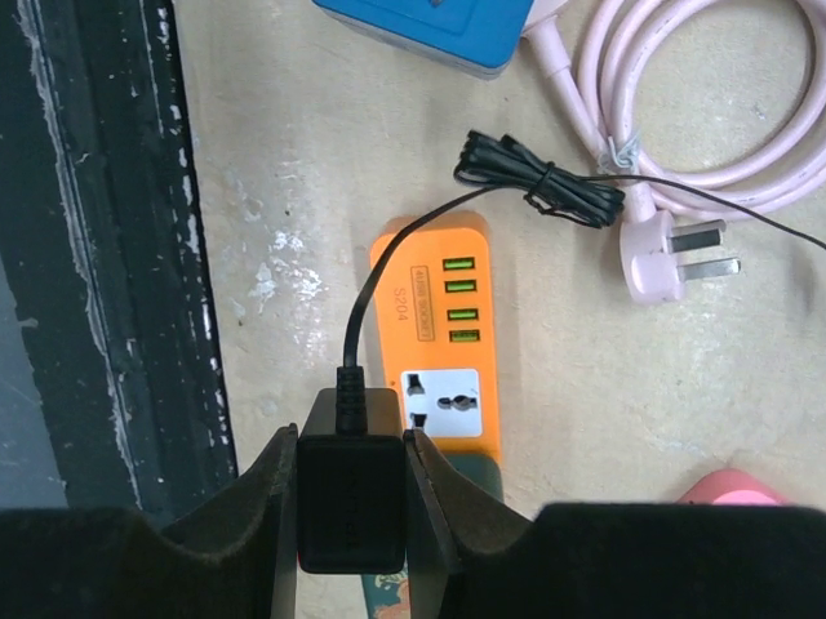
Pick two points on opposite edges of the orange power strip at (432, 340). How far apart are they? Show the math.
True size: about 4.8 cm
Edges: (381, 343), (494, 337)
Apparent size = sqrt((494 - 381)^2 + (343 - 337)^2) = 113 px
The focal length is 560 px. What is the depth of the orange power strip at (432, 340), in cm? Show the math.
Distance = focal length * true size / apparent size = 560 * 4.8 / 113 = 23.8 cm
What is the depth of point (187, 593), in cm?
5.0
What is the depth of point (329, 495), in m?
0.13
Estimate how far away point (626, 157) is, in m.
0.21
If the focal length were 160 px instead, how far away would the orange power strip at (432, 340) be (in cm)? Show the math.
Distance = focal length * true size / apparent size = 160 * 4.8 / 113 = 6.8 cm
